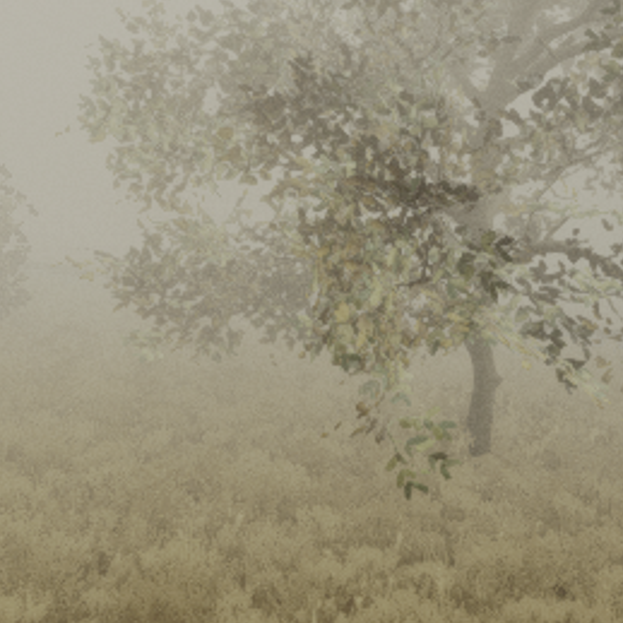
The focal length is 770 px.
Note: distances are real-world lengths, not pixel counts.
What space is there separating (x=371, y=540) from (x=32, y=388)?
8077 mm

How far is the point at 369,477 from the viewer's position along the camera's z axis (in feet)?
37.8

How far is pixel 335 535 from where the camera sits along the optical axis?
912cm

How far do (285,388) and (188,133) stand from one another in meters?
5.87

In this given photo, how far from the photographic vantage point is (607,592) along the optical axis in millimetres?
7592

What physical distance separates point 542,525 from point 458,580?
2193 mm

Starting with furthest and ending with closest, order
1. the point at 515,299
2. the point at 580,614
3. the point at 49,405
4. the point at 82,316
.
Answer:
the point at 82,316 > the point at 49,405 > the point at 515,299 > the point at 580,614

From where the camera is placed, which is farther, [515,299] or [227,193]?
[227,193]

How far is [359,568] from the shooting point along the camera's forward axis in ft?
26.5

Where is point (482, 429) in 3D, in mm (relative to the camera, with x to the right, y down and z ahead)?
(2837, 1863, 12498)

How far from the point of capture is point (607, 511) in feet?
32.8

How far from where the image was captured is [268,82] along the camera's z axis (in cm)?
1281

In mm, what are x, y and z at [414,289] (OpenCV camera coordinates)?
(1034, -229, 7379)

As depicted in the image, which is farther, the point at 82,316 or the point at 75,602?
the point at 82,316

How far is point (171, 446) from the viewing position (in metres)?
11.9

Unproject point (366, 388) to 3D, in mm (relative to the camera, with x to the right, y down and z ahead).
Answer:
(749, 887, 9575)

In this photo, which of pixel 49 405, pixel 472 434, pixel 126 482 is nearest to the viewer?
pixel 126 482

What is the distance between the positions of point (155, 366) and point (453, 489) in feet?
29.7

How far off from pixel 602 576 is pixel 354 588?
2554 millimetres

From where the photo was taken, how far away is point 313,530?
9.09 m

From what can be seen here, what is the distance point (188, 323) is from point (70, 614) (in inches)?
271

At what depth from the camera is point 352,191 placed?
305 inches

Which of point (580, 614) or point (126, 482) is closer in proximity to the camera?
point (580, 614)
